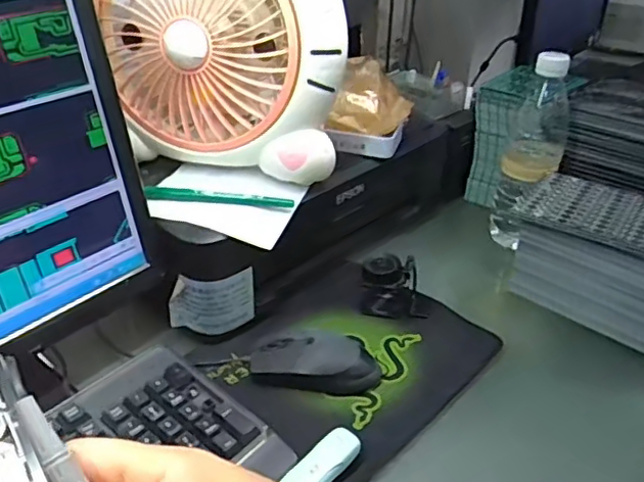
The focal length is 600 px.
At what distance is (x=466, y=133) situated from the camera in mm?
797

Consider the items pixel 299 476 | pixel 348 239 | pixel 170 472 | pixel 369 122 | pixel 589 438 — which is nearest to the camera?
pixel 170 472

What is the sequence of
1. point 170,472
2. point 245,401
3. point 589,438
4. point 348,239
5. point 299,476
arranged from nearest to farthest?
point 170,472, point 299,476, point 245,401, point 589,438, point 348,239

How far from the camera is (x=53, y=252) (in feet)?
1.532

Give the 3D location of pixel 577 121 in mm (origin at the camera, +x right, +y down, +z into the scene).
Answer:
(277, -130, 651)

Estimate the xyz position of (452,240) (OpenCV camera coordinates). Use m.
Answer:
(0.211, -0.001, 0.970)

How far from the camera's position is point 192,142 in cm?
57.4

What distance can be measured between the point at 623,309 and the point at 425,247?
0.489 m

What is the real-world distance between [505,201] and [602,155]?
0.113 m

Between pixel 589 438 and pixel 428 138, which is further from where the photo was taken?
pixel 428 138

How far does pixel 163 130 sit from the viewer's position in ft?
1.887

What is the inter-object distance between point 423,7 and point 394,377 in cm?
149.4

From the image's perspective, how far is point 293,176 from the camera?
563 millimetres

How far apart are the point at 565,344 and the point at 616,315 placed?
2.19 inches

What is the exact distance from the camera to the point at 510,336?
1.890 feet

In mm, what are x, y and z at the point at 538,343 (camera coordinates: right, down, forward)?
(215, 102, 594)

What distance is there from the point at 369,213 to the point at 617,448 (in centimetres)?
36.7

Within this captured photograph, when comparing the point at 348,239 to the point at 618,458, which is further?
the point at 348,239

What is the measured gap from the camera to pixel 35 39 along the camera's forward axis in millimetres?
421

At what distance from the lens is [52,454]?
20.2 cm

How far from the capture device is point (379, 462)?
465 mm

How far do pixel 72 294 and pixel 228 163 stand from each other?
0.628 feet
